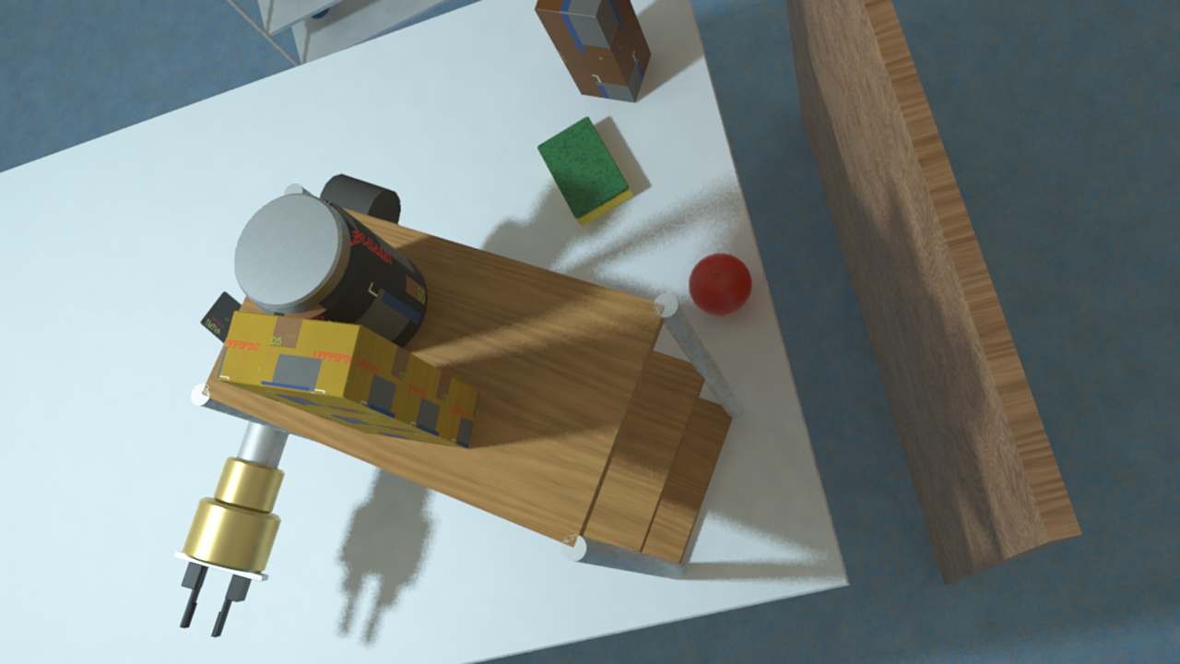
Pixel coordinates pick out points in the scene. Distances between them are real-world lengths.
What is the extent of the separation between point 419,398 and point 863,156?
621 mm

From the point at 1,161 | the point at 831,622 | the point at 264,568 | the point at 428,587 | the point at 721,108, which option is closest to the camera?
the point at 264,568

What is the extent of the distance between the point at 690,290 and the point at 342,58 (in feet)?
2.092

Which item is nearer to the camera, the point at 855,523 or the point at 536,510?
the point at 536,510

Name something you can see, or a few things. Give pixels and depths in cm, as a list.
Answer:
- sponge [584, 171]: 115.4 cm
- box [598, 45]: 108.0 cm

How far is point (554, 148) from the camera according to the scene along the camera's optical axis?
1.174 meters

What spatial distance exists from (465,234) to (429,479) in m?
0.555

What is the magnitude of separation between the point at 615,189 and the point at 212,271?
57.6 centimetres

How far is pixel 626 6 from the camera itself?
1094 mm

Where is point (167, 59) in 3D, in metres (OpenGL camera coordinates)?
(-1.002, 0.646, -2.264)

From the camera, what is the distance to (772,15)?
185.8cm

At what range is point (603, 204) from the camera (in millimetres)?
1143

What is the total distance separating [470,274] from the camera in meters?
0.745

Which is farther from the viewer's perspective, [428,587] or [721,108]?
[721,108]

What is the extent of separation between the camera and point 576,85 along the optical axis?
3.925 feet

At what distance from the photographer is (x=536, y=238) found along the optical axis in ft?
3.872

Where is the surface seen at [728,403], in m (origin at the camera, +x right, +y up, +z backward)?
(0.142, -0.073, -0.977)

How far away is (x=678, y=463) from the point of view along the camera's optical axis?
104.4 cm
